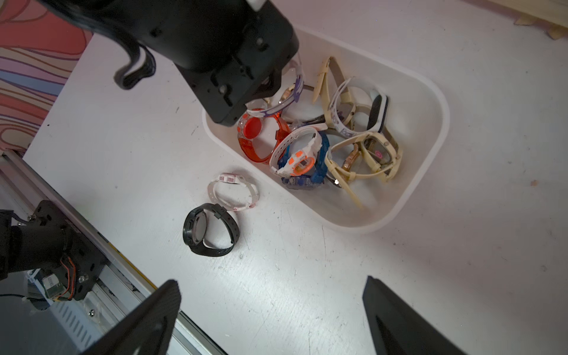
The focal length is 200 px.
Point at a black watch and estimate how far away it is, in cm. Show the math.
Position in the image: (196, 219)
Endpoints: (192, 210), (227, 253)
Span in pixels = √((227 − 192)² + (253 − 210)²) = 55 px
Real span ≈ 7.1 cm
Depth = focal length × real span / span in pixels = 200 × 7.1 / 55 = 25.8 cm
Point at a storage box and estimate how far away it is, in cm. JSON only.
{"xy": [419, 111], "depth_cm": 21.2}
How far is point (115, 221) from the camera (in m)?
0.33
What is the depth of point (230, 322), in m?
0.25
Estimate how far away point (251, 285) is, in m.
0.25
